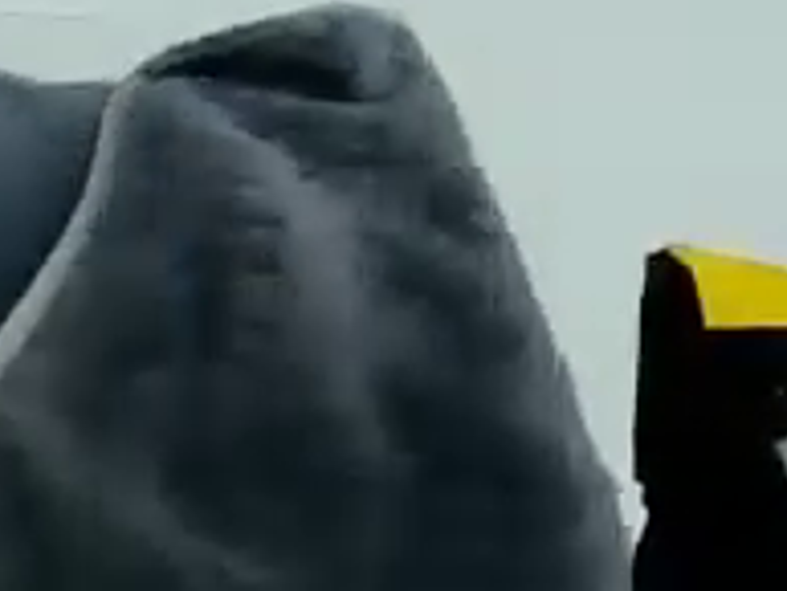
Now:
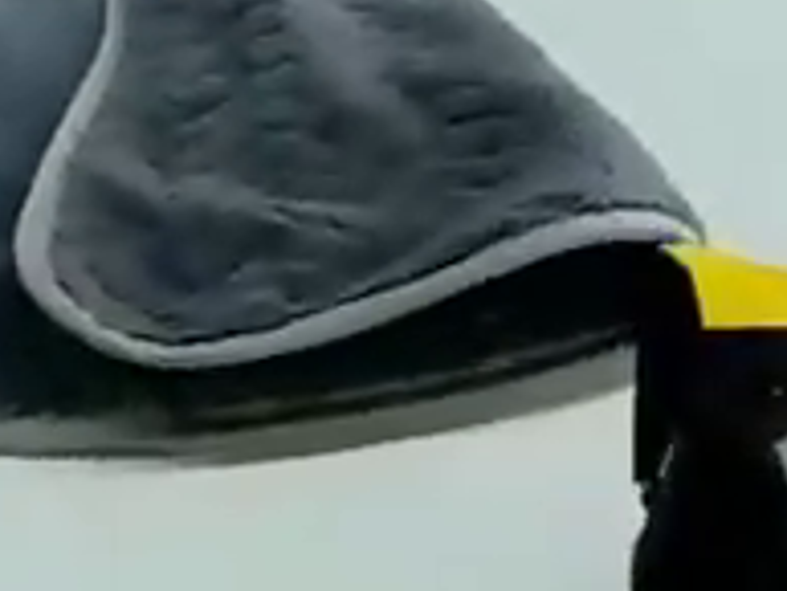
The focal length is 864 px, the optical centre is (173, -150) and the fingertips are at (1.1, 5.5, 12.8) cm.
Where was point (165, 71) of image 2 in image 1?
[123, 294]
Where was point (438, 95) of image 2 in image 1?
[425, 425]
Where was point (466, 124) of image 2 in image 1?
[445, 482]
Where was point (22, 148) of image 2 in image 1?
out of view
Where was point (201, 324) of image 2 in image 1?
out of view
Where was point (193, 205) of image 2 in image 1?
[96, 516]
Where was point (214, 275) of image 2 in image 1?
out of view
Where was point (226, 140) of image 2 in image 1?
[159, 423]
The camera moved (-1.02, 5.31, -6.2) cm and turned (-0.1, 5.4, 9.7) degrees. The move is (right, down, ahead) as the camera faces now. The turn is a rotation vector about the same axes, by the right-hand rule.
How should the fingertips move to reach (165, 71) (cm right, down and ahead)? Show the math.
Same point in image 1: (123, 294)
Lens distortion: too large to triangulate
Depth by eye ≈ 28.7 cm
Right of the camera ≈ -0.3 cm
Down from the camera ≈ 7.5 cm
Offset = (right, down, depth) − fingertips = (-0.3, 7.5, 28.7) − (1.1, 5.5, 12.8) = (-1.4, 2.0, 15.9) cm
Would closing now pinch that exact spot? no
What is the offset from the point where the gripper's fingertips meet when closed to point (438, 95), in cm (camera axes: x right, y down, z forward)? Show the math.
Same point in image 1: (425, 425)
Lens distortion: too large to triangulate
Depth by eye ≈ 22.8 cm
Right of the camera ≈ 7.5 cm
Down from the camera ≈ 6.9 cm
Offset = (right, down, depth) − fingertips = (7.5, 6.9, 22.8) − (1.1, 5.5, 12.8) = (6.4, 1.4, 10.0) cm
Would closing now pinch that exact spot? no
